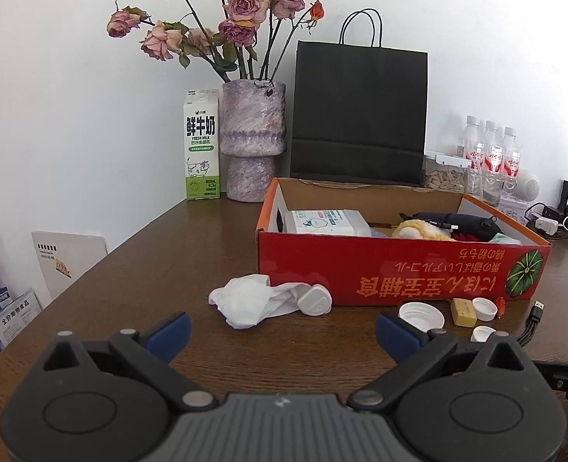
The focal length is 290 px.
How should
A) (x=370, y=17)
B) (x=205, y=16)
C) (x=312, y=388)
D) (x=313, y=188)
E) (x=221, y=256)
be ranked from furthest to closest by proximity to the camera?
(x=205, y=16)
(x=370, y=17)
(x=313, y=188)
(x=221, y=256)
(x=312, y=388)

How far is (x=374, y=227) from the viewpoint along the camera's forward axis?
0.458 m

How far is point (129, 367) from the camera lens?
0.228 feet

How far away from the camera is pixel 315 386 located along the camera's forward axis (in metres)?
0.173

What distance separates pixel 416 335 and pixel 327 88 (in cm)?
50.9

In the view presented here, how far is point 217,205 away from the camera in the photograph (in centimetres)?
56.6

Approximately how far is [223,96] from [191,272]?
14.83 inches

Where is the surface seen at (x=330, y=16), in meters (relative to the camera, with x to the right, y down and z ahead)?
(0.106, -0.490, 0.526)

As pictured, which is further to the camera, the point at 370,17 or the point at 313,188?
the point at 370,17

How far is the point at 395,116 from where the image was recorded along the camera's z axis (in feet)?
1.610

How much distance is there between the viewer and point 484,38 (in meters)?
0.481

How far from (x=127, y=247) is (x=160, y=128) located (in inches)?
16.23

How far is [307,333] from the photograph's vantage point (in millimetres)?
226

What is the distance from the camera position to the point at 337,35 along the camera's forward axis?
541 millimetres

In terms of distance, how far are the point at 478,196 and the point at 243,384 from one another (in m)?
0.564

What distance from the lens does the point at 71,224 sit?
0.788 m

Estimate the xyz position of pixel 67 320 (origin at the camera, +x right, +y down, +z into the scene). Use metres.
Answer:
(-0.208, 0.083, 0.212)

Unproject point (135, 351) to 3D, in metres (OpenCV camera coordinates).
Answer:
(-0.045, 0.036, 0.075)

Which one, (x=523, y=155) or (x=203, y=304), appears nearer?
(x=203, y=304)

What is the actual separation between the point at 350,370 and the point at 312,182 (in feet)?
1.018

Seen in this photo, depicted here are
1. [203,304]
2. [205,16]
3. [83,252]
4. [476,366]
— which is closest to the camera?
[476,366]

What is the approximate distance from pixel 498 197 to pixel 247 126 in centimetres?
51.2

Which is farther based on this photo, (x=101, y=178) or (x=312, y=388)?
(x=101, y=178)
